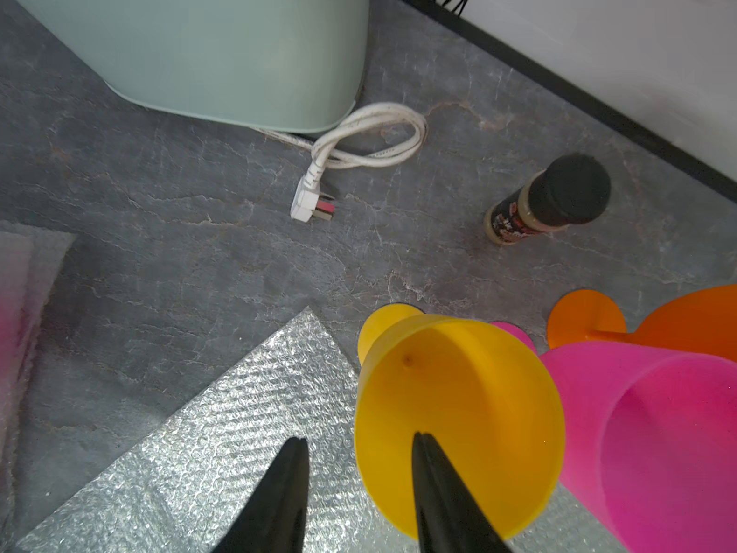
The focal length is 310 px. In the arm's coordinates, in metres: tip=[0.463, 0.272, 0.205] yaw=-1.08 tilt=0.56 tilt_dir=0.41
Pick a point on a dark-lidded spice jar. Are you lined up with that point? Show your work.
Dark-lidded spice jar: at (546, 201)
Going straight down, the gripper lands at: (351, 354)
Error right in the picture ≈ 0.117 m
Error up in the picture ≈ 0.103 m
Picture right, in the arm's axes = (cos(yaw), sin(yaw)) = (cos(-1.08), sin(-1.08)) = (0.471, -0.882)
Picture up, in the arm's axes = (-sin(yaw), cos(yaw)) = (0.882, 0.471)
Move = error right · picture right + error up · picture up = 0.117 · (0.471, -0.882) + 0.103 · (0.882, 0.471) = (0.146, -0.055) m
Target = tip + move = (0.463, 0.272) + (0.146, -0.055) = (0.609, 0.217) m
Length of the move = √(0.146² + (-0.055)²) = 0.156 m
Lined up (within 0.02 m)? 0.156 ≥ 0.02, so no
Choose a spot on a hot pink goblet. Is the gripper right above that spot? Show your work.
Hot pink goblet: at (695, 452)
Going straight down, the gripper lands at: (351, 354)
Error right in the picture ≈ 0.169 m
Error up in the picture ≈ -0.025 m
Picture right, in the arm's axes = (cos(yaw), sin(yaw)) = (cos(-1.08), sin(-1.08)) = (0.471, -0.882)
Picture up, in the arm's axes = (-sin(yaw), cos(yaw)) = (0.882, 0.471)
Move = error right · picture right + error up · picture up = 0.169 · (0.471, -0.882) + (-0.025) · (0.882, 0.471) = (0.058, -0.161) m
Target = tip + move = (0.463, 0.272) + (0.058, -0.161) = (0.521, 0.111) m
Length of the move = √(0.058² + (-0.161)²) = 0.171 m
Lined up (within 0.02 m)? 0.171 ≥ 0.02, so no
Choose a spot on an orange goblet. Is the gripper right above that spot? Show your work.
Orange goblet: at (720, 323)
Going straight down, the gripper lands at: (351, 354)
Error right in the picture ≈ 0.193 m
Error up in the picture ≈ 0.035 m
Picture right, in the arm's axes = (cos(yaw), sin(yaw)) = (cos(-1.08), sin(-1.08)) = (0.471, -0.882)
Picture up, in the arm's axes = (-sin(yaw), cos(yaw)) = (0.882, 0.471)
Move = error right · picture right + error up · picture up = 0.193 · (0.471, -0.882) + 0.035 · (0.882, 0.471) = (0.122, -0.154) m
Target = tip + move = (0.463, 0.272) + (0.122, -0.154) = (0.585, 0.118) m
Length of the move = √(0.122² + (-0.154)²) = 0.196 m
Lined up (within 0.02 m)? 0.196 ≥ 0.02, so no
